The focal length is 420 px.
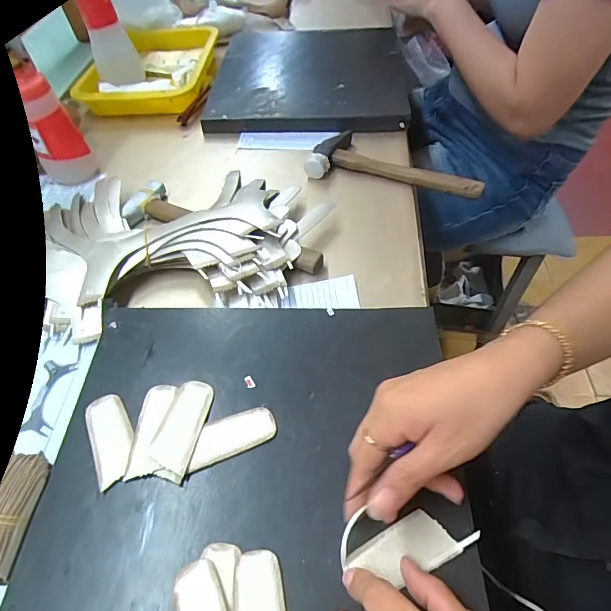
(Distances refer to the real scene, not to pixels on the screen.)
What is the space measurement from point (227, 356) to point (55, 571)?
0.18m

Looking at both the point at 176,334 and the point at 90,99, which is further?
the point at 90,99

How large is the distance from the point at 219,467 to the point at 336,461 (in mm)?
87

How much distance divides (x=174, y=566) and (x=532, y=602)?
0.948ft

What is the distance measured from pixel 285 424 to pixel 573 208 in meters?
2.01

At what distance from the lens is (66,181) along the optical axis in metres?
0.55

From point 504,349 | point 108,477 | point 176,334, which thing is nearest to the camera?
point 504,349

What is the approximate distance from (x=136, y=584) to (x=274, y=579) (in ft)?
0.29

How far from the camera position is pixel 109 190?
513mm

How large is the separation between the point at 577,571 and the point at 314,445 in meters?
0.23

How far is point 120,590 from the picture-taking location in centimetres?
26.7

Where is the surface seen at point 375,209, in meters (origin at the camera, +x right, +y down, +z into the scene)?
(0.083, -0.115, 0.499)

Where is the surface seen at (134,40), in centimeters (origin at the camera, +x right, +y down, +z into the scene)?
(-32.2, -49.8, 78.9)

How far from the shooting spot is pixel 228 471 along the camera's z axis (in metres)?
0.31

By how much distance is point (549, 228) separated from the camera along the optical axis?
740 millimetres

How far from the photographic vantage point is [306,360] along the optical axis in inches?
14.16

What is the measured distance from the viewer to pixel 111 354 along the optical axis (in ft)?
1.22

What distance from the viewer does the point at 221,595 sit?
260mm

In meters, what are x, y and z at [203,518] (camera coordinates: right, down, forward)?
(-0.071, 0.147, 0.290)

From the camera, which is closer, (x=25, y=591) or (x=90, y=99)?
(x=25, y=591)

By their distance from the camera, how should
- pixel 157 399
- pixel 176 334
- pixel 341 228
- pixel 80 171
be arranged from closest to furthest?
1. pixel 157 399
2. pixel 176 334
3. pixel 341 228
4. pixel 80 171

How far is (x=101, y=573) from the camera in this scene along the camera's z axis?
273 mm
